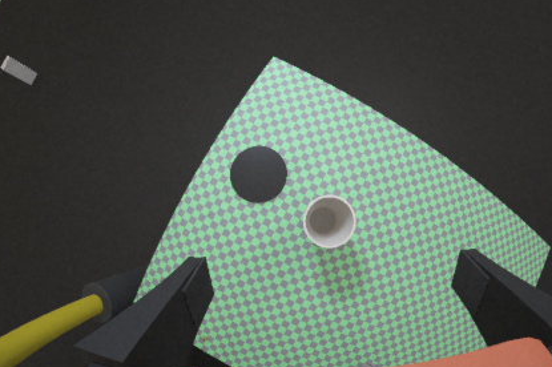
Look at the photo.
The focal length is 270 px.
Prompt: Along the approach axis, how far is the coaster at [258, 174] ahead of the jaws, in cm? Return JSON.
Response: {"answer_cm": 37.4}

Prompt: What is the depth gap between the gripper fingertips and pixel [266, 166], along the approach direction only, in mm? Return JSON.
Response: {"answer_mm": 380}

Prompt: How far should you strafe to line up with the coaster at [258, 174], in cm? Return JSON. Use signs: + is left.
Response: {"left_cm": 9.6}

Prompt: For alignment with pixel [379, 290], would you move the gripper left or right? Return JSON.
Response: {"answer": "right"}

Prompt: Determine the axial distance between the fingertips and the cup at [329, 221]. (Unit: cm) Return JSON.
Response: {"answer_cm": 34.9}

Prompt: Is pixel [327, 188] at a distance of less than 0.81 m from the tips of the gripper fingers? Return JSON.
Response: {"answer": true}

